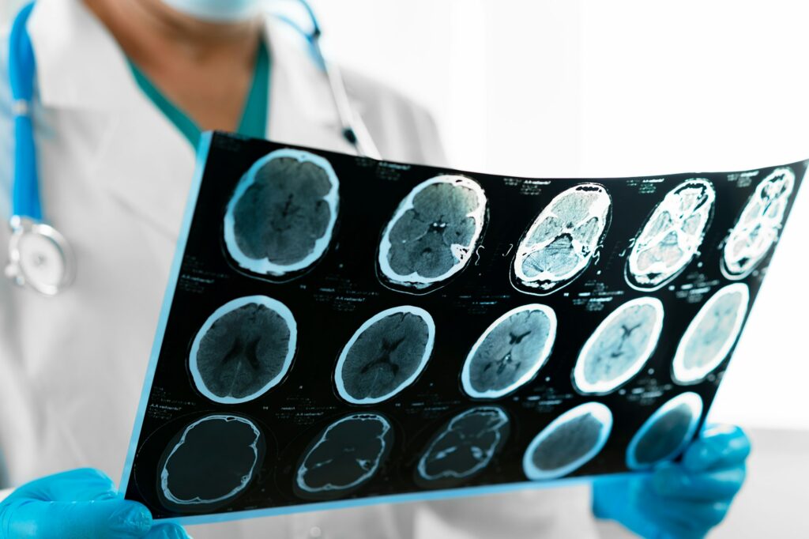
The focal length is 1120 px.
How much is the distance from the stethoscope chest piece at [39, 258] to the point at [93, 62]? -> That's roughly 13.2 centimeters.
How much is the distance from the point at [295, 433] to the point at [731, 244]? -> That's roughly 24.4 centimeters.
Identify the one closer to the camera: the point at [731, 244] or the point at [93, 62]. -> The point at [731, 244] is closest.
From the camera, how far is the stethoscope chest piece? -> Maybe 63.8 centimeters.
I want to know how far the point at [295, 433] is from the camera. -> It's roughly 54.5 centimeters from the lens.
